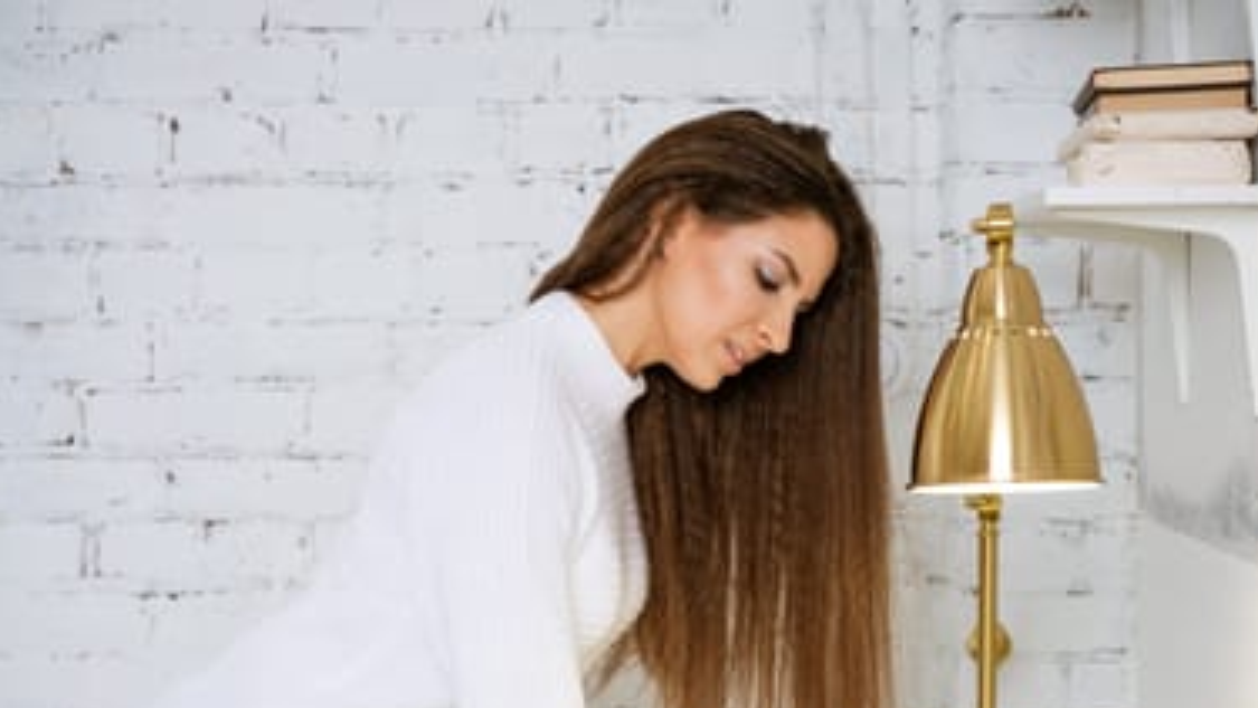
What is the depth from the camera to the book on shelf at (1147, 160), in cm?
198.5
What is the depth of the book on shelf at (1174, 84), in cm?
198.0
